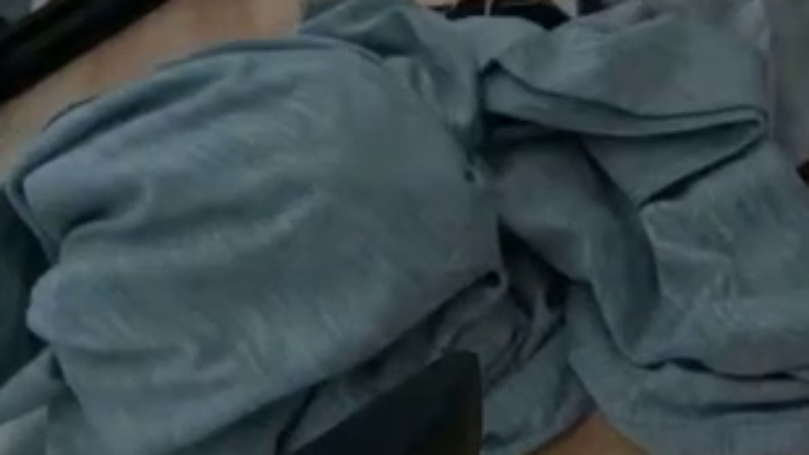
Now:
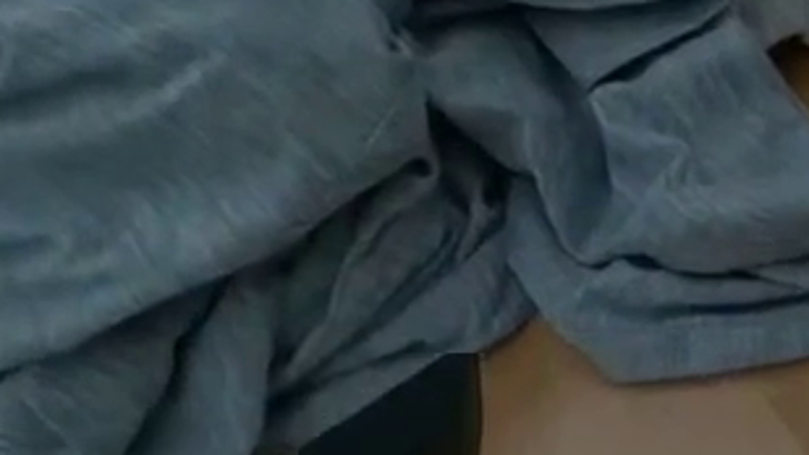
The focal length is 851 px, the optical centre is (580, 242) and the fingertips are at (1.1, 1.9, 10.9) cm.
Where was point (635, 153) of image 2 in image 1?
[683, 267]
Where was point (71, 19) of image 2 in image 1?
[205, 164]
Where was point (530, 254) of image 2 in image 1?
[588, 354]
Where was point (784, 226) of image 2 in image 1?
out of view
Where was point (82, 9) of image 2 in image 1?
[214, 155]
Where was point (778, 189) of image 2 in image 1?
out of view
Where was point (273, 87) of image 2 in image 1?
[370, 218]
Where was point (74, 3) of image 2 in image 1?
[207, 151]
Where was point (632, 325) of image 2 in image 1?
[682, 421]
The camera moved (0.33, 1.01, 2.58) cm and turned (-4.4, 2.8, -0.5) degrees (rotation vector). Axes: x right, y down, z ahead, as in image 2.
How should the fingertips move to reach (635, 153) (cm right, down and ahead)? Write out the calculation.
Same point in image 1: (683, 267)
Lens distortion: small
With the camera's turn undone = (683, 267) rotated by (4.4, -2.8, 0.5) degrees = (641, 202)
Disparity in y = 202 - 153 = 49 px
Pixels from centre = 202 - 242 = -40 px
Depth = (focal length * move down - pixels from centre * move ahead) / disparity = (851 * 1.01 - (-40) * 2.58) / 49 = (859.51 - (-103.2)) / 49 = 962.71 / 49 = 19.6 cm
Right of the camera = (x - centre x) * depth / focal length = (635 - 580) * 19.6 / 851 = 1.3 cm
Down from the camera = (y - centre y) * depth / focal length = (153 - 242) * 19.6 / 851 = -2.0 cm
Offset = (right, down, depth) - fingertips = (1.3, -2.0, 19.6) - (1.1, 1.9, 10.9) = (0.2, -3.9, 8.7) cm
Would the fingertips close on that exact spot? no
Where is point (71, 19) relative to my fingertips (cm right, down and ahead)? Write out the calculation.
Same point in image 1: (205, 164)
Lens distortion: small
With the camera's turn undone = (205, 164) rotated by (4.4, -2.8, 0.5) degrees = (151, 91)
Disparity in x = 151 - 71 = 80 px
Pixels from centre = 151 - 580 = -429 px
Depth = (focal length * move right - pixels from centre * move ahead) / disparity = (851 * 0.33 - (-429) * 2.58) / 80 = (280.83 - (-1106.82)) / 80 = 1387.65 / 80 = 17.3 cm
Right of the camera = (x - centre x) * depth / focal length = (71 - 580) * 17.3 / 851 = -10.3 cm
Down from the camera = (y - centre y) * depth / focal length = (19 - 242) * 17.3 / 851 = -4.5 cm
Offset = (right, down, depth) - fingertips = (-10.3, -4.5, 17.3) - (1.1, 1.9, 10.9) = (-11.4, -6.4, 6.4) cm
Would the fingertips close on that exact spot? no
